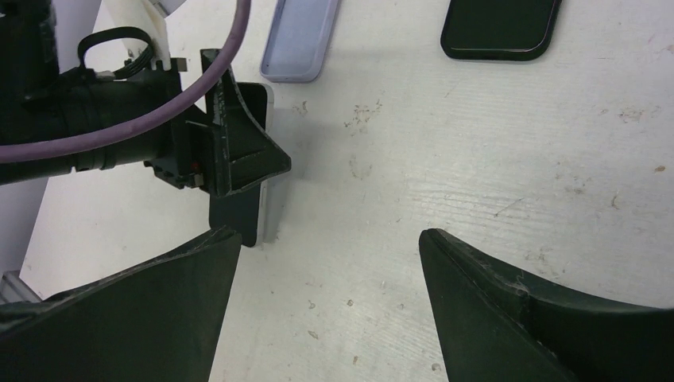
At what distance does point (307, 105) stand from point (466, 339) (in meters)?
0.277

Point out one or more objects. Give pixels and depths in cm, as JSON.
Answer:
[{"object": "phone", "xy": [236, 216], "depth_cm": 32.6}, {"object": "case", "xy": [302, 40], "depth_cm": 35.0}]

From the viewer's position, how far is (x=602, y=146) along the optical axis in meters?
0.214

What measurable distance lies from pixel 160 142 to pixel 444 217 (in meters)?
0.210

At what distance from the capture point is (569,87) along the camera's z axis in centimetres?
22.8

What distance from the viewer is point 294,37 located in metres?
0.357

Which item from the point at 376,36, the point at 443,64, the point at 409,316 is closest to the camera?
the point at 409,316

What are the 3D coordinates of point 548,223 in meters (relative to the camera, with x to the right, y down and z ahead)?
(0.138, 0.021, 0.221)

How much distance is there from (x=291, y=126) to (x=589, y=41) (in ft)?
0.804

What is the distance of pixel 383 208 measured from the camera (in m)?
0.280

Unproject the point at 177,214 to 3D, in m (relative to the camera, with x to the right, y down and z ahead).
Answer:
(-0.187, 0.028, 0.409)

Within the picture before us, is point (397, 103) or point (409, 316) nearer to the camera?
point (409, 316)

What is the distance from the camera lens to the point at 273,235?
33.2 centimetres

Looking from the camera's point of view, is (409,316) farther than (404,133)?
No

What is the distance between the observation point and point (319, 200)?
311mm

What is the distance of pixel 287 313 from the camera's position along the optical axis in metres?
0.308

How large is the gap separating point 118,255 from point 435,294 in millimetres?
465

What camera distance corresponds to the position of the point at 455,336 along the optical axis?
0.109 m
